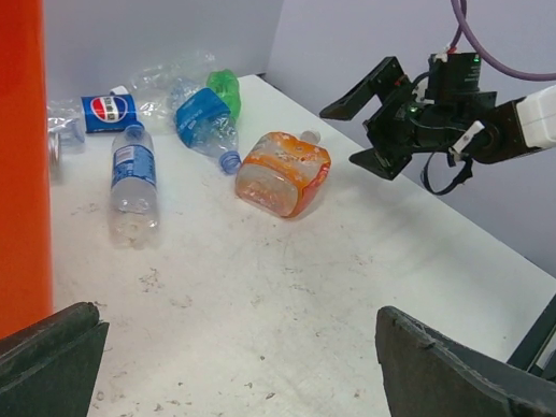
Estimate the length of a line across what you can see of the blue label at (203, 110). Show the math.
True size ~ 8.4 cm
Edges: (178, 131), (219, 98)
Apparent size = sqrt((219 - 178)**2 + (131 - 98)**2) = 53 px
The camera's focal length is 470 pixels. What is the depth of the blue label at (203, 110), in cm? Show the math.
Distance from the camera = focal length * true size / apparent size = 470 * 8.4 / 53 = 74.5 cm
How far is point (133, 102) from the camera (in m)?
0.726
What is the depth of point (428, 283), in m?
0.654
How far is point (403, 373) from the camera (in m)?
0.120
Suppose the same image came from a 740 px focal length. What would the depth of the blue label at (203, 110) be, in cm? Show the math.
Distance from the camera = focal length * true size / apparent size = 740 * 8.4 / 53 = 117.3 cm
